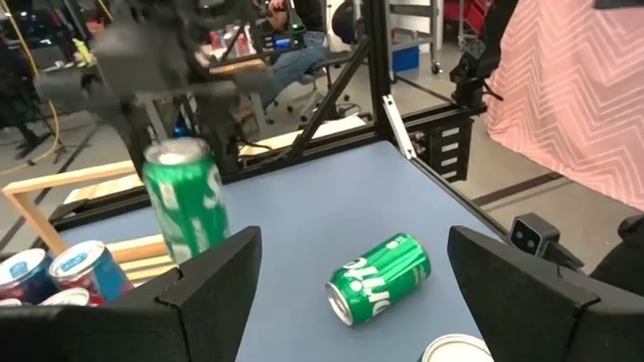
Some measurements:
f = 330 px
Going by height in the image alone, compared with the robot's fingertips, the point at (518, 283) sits lower.
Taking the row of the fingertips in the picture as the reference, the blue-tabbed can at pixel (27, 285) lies below it.
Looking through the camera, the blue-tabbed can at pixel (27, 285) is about 33.4 cm away.
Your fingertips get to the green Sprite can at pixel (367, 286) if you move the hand 3.6 cm right, 17.2 cm down and 20.1 cm forward.
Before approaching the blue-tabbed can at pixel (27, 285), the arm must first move 31.9 cm left and 15.8 cm down.
